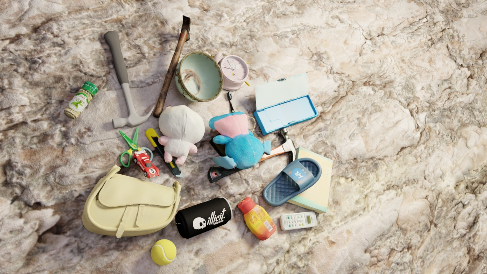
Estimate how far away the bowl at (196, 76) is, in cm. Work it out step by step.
Edges: (198, 50), (198, 101)
Physical size across the line of sight ≈ 15.9 cm
Size in the image = 101 - 50 = 51 px
Focal length ≈ 350 px
Distance from the camera = focal length · physical size / size in the image = 350 · 15.9 / 51 = 109.1 cm
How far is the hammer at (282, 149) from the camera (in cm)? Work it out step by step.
Edges: (207, 172), (296, 149)
Physical size across the line of sight ≈ 29.7 cm
Size in the image = √((296 - 207)² + (172 - 149)²) = 92 px
Distance from the camera = focal length · physical size / size in the image = 350 · 29.7 / 92 = 113.0 cm
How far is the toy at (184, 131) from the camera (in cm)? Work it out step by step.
Edges: (181, 104), (181, 165)
Physical size across the line of sight ≈ 17.7 cm
Size in the image = 165 - 104 = 61 px
Distance from the camera = focal length · physical size / size in the image = 350 · 17.7 / 61 = 101.6 cm
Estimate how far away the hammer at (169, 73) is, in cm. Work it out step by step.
Edges: (189, 17), (158, 117)
Physical size across the line of sight ≈ 32.6 cm
Size in the image = √((189 - 158)² + (117 - 17)²) = 105 px
Distance from the camera = focal length · physical size / size in the image = 350 · 32.6 / 105 = 108.7 cm
